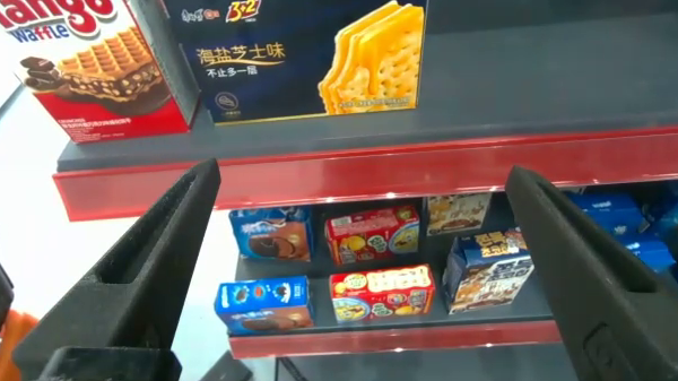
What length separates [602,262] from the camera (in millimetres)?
85

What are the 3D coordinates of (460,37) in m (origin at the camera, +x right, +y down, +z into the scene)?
(0.111, -0.138, 0.340)

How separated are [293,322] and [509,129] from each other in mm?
409

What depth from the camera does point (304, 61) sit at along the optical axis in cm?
24.0

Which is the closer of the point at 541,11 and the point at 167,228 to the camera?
the point at 167,228

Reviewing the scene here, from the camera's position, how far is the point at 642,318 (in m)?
0.07

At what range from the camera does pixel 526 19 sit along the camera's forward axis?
356 millimetres

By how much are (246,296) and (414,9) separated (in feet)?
1.43

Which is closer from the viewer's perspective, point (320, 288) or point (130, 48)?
point (130, 48)

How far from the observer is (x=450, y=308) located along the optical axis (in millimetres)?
530

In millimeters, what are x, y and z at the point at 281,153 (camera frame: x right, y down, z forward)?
(-39, -26, 259)

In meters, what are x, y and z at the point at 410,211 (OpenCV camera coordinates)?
(0.109, 0.032, 0.565)

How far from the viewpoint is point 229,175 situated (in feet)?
0.86

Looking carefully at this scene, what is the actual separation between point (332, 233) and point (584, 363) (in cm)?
48.6

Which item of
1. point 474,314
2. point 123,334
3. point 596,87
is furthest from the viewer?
point 474,314

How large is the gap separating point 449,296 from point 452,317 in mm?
35

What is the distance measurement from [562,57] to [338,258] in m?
0.41

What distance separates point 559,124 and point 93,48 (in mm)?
312

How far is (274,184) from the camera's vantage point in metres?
0.27

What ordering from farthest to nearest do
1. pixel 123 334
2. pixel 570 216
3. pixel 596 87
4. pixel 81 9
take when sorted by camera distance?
pixel 596 87, pixel 81 9, pixel 570 216, pixel 123 334

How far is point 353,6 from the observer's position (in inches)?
8.44

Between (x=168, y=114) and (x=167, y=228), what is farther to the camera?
(x=168, y=114)

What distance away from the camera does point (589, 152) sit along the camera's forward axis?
0.26 meters
